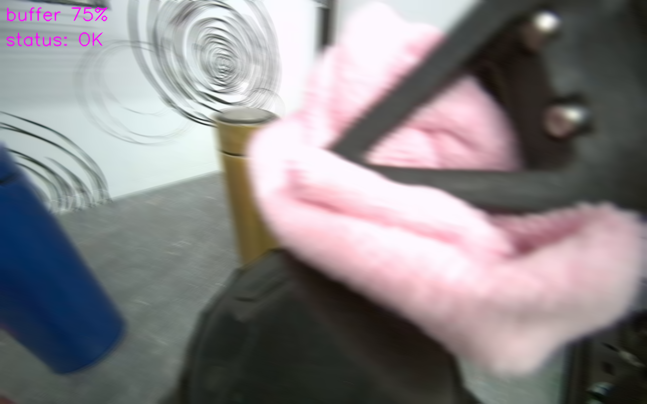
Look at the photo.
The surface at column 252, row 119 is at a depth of 217 mm.
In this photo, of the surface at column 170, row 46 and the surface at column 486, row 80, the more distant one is the surface at column 170, row 46.
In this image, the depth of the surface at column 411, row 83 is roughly 66 mm.
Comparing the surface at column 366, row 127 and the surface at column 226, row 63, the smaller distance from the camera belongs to the surface at column 366, row 127.
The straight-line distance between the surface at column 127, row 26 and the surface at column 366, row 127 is 604 mm.
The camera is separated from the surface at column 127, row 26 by 431 mm.
